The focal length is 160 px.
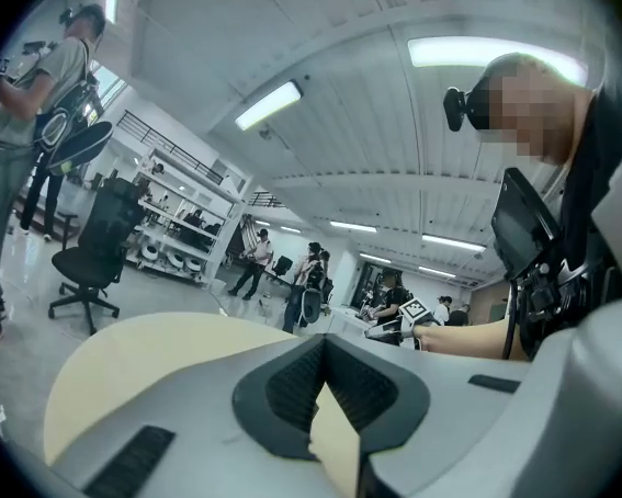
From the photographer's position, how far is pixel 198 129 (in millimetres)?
2466

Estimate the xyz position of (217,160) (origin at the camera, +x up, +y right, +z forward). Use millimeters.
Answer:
(4594, -4895, 7438)

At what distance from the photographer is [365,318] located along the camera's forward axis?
2091mm

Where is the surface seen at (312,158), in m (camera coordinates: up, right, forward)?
(1.581, 0.010, 2.672)

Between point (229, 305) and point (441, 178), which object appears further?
point (229, 305)

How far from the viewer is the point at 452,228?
2724 millimetres

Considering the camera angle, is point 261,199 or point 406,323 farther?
point 261,199

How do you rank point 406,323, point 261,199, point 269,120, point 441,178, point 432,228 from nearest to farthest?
point 406,323, point 441,178, point 269,120, point 432,228, point 261,199

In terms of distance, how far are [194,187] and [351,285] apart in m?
8.151

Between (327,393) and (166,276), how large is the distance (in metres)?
3.245

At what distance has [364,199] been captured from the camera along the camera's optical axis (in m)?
3.238

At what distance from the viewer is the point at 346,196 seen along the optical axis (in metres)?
3.446

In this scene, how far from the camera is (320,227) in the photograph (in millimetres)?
5051

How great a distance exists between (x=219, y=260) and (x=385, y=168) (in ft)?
11.966

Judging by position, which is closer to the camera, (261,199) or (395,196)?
(395,196)

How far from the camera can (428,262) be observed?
440.3cm

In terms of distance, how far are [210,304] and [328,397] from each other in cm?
268.9

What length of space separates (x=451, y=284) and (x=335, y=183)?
504.6 cm

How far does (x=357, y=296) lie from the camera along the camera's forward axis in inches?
193.69

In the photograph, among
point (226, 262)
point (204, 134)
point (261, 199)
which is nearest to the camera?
point (204, 134)

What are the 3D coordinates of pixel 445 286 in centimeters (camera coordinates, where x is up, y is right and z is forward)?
(-125.1, 439.5, 439.9)

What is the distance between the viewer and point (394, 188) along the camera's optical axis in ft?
7.576

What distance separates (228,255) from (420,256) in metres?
5.804
